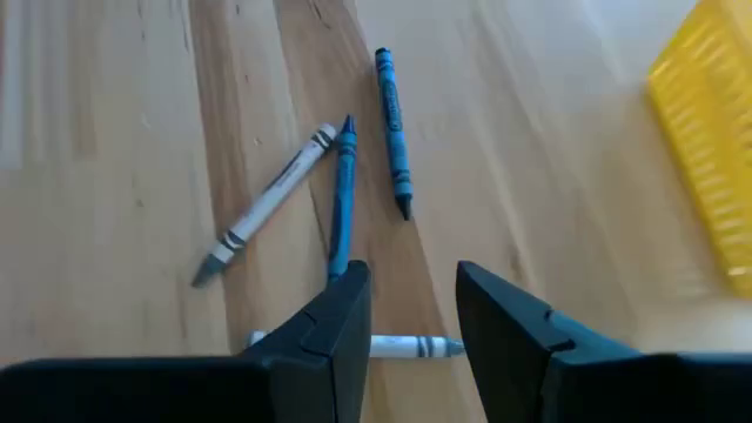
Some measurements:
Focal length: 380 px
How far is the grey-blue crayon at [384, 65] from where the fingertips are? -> 0.126 m
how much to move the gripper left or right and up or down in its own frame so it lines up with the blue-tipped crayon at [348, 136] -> left 0.027 m, then up 0.025 m
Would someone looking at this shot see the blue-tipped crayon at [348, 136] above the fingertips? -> yes
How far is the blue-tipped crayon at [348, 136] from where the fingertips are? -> 0.093 m
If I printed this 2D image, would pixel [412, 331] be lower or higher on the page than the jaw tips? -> lower
